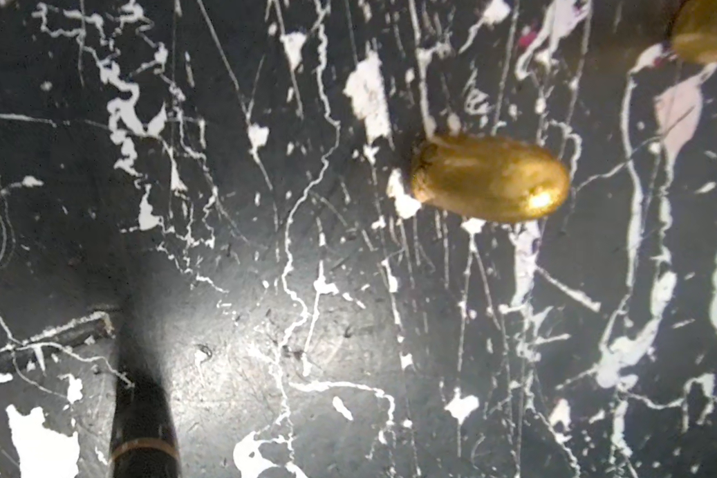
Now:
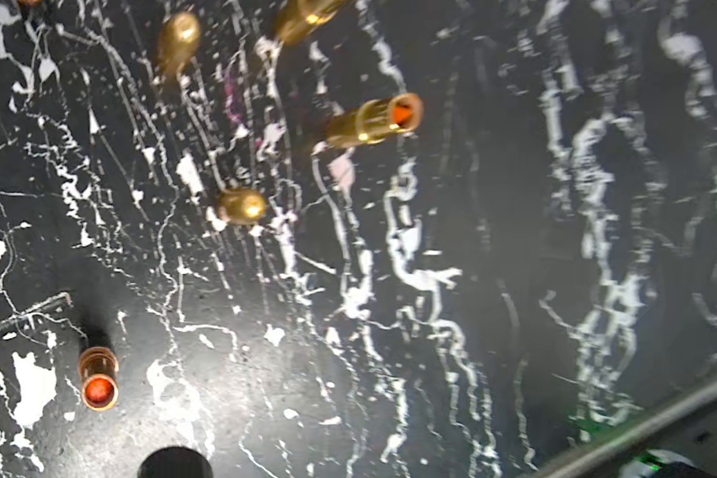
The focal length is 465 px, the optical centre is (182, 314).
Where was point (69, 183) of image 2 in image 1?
[123, 101]
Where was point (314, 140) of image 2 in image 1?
[642, 41]
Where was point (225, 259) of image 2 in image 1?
[405, 271]
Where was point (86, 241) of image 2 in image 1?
[147, 221]
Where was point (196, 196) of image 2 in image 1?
[373, 145]
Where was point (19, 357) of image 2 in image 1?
[18, 414]
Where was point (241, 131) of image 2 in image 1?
[496, 9]
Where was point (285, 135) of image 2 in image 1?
[586, 25]
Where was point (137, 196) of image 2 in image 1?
[258, 137]
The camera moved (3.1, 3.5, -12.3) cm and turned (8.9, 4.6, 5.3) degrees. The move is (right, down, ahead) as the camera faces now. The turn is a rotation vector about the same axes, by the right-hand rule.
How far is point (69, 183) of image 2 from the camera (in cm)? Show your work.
Match in image 1: (123, 101)
Lens distortion: small, but non-square pixels can throw off triangulation
Depth ~ 24.7 cm
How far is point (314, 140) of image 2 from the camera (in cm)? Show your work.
Match in image 1: (642, 41)
Lens distortion: small, but non-square pixels can throw off triangulation
Depth ~ 26.7 cm
